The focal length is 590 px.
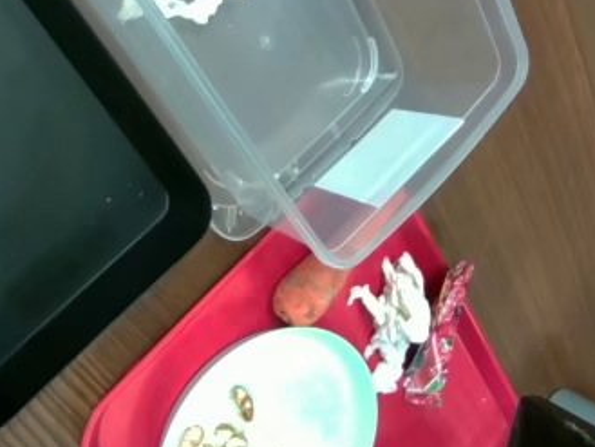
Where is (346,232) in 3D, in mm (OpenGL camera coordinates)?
(26, -5, -327)

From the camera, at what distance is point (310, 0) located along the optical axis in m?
0.392

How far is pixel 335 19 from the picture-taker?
1.333ft

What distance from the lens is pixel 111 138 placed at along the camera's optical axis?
1.081 ft

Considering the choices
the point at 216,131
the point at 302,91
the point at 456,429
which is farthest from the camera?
the point at 456,429

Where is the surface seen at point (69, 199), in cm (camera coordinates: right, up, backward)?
(-13.0, 1.3, -32.2)

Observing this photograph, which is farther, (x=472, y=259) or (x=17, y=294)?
(x=472, y=259)

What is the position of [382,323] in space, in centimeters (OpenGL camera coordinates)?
(6.4, -7.7, -46.5)

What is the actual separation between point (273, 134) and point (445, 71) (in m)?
0.120

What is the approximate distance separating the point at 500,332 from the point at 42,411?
1.379 ft

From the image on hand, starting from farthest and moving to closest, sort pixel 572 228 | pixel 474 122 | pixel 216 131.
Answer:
pixel 572 228
pixel 474 122
pixel 216 131

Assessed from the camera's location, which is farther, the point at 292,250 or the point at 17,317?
the point at 292,250

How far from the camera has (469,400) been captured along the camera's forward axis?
0.567 meters

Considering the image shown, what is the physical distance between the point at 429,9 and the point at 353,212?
0.143 metres

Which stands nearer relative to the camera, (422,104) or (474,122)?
(474,122)

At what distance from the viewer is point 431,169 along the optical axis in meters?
0.340

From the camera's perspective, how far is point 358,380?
45.7cm

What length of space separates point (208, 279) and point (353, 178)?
4.47 inches

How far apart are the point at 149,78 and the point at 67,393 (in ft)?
0.632

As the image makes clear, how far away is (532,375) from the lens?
0.624 meters

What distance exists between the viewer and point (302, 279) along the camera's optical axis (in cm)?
39.5

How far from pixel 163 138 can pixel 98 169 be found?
0.042m

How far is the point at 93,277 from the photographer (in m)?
0.337
